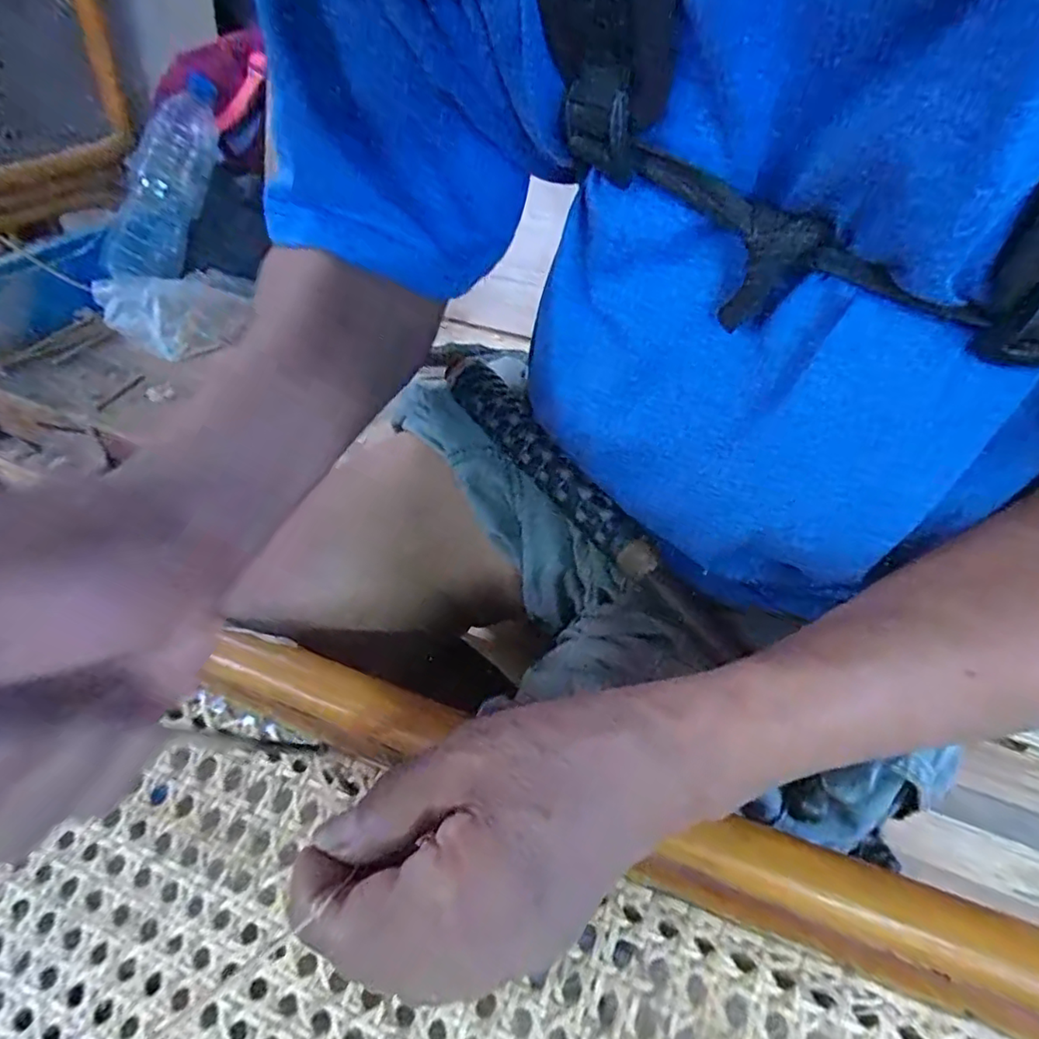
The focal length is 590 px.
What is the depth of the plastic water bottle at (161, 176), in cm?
70.0
